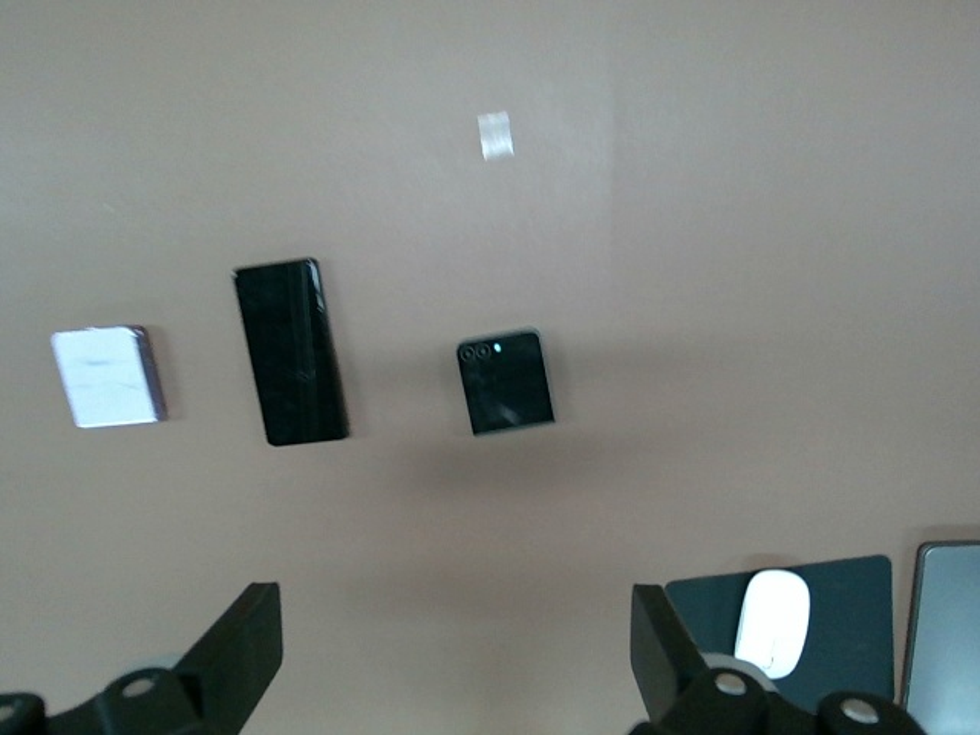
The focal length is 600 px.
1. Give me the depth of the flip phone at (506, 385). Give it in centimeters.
50.7 cm
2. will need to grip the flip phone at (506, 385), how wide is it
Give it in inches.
2.8 in
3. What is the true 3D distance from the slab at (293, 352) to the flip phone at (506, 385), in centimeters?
18.3 cm
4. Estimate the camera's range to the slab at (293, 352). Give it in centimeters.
50.5 cm
